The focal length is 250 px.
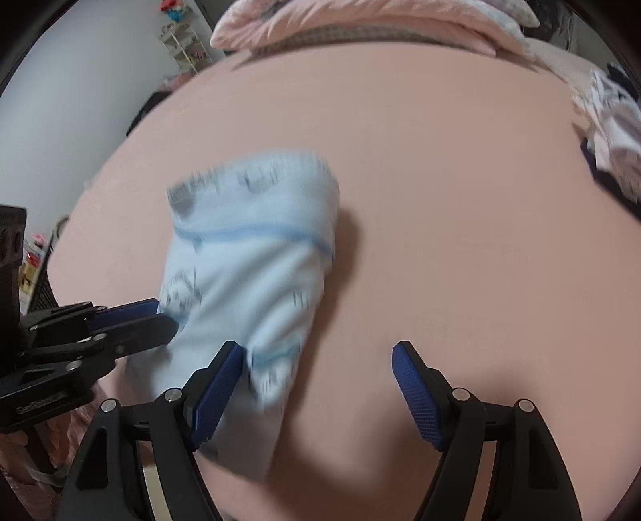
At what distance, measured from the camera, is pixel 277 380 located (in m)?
0.12

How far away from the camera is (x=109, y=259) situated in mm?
293

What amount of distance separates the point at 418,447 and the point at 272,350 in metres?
0.10

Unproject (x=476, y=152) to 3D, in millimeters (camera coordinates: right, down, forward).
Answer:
(161, -126, 191)

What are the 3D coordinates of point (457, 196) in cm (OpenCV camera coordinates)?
(11.6, -6.7, 17.7)

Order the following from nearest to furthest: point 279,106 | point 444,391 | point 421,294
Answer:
point 444,391 < point 421,294 < point 279,106

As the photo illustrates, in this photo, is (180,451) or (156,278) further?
(156,278)

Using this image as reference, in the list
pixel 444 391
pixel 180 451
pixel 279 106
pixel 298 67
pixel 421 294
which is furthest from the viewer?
pixel 298 67

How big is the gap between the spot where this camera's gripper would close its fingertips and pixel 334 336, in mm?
30

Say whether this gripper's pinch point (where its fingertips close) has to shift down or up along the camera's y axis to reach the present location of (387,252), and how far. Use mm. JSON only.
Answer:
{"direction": "up", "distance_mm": 53}

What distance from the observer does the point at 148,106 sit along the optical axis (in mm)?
1382

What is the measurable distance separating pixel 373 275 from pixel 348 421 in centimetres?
9.8

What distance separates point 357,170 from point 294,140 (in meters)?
0.11

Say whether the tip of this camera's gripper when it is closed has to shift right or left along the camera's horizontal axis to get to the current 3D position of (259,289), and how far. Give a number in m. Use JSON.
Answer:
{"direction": "left", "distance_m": 0.034}

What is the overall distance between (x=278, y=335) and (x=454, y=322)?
0.11 meters

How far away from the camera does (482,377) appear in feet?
0.39

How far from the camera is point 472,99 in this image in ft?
0.77

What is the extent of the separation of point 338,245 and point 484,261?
111mm

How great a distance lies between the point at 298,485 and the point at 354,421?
0.200ft

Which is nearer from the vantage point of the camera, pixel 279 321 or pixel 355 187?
pixel 279 321

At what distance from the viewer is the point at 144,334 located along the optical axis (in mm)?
126

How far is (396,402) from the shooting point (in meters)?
0.13

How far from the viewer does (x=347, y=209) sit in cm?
20.0

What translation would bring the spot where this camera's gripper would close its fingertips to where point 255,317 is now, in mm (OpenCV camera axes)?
(-36, -14, 3)

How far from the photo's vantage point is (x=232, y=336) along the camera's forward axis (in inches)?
5.18

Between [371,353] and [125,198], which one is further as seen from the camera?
[125,198]

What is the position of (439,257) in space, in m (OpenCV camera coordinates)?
(0.085, -0.013, 0.160)
